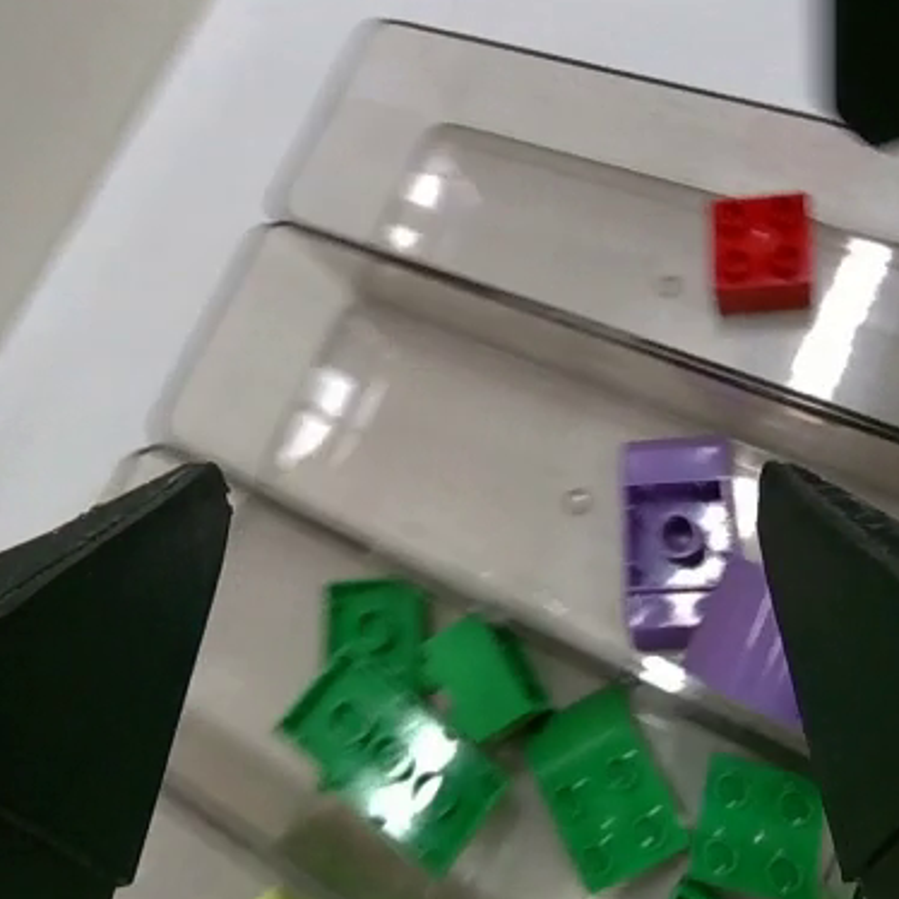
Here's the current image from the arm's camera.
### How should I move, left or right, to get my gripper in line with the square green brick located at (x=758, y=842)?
right

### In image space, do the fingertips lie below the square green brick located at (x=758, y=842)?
no

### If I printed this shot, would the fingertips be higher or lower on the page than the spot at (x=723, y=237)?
lower

